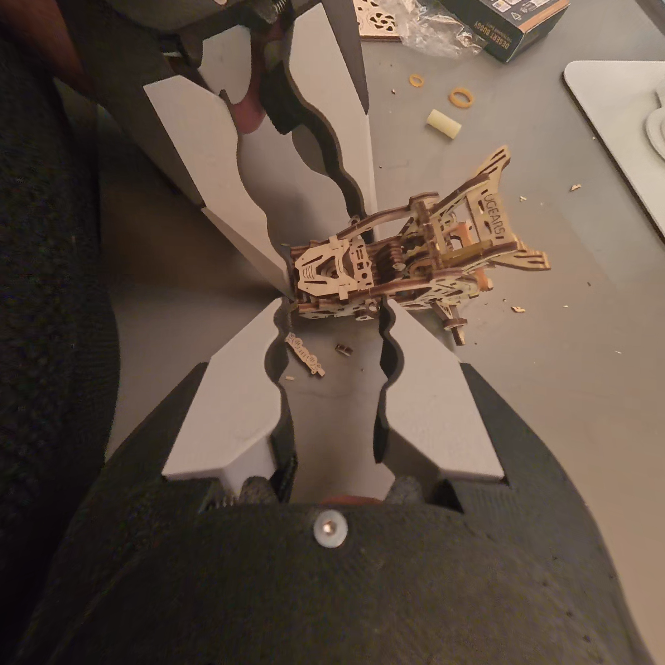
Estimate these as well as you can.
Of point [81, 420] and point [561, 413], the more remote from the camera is point [561, 413].
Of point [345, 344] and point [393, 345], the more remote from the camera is point [345, 344].
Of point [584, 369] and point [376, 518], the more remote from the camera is point [584, 369].
